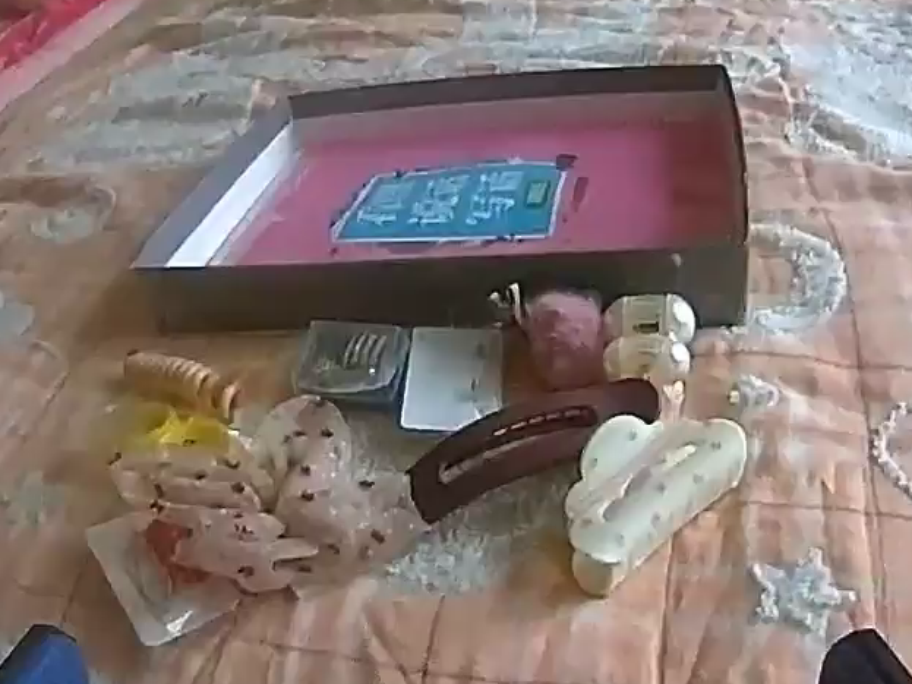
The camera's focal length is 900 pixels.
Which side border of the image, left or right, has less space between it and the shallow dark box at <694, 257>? right
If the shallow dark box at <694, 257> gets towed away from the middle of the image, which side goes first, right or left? right
